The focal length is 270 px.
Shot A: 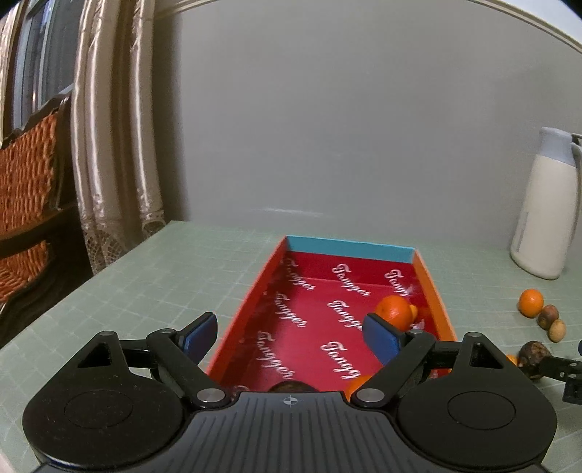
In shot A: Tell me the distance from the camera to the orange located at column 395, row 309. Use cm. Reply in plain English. It's roughly 24.0 cm from the lens.
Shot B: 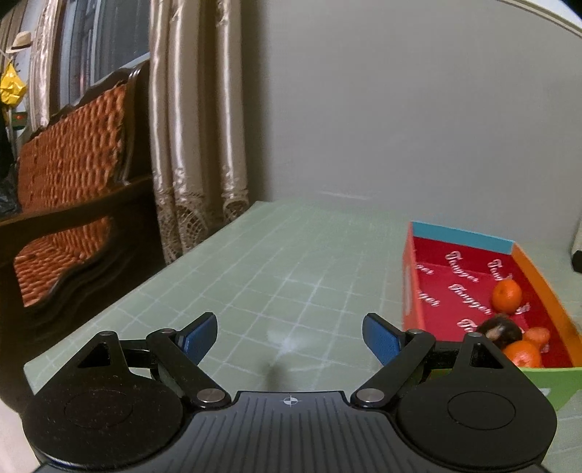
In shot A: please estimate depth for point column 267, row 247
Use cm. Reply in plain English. That's 43.3 cm.
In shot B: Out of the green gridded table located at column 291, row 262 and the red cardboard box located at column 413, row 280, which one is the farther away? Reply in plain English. I'd go with the green gridded table.
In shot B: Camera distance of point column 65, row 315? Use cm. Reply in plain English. Its depth is about 42.2 cm.
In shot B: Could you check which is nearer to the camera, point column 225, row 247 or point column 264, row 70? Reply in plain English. Closer: point column 225, row 247
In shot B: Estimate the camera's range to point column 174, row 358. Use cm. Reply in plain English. That's 7.5 cm.
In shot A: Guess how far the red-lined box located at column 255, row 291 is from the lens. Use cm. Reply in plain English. It's about 23.0 cm away.
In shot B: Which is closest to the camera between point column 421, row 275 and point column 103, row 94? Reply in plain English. Point column 421, row 275 is nearer.
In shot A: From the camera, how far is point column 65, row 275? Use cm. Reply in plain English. Close to 51.3 cm.
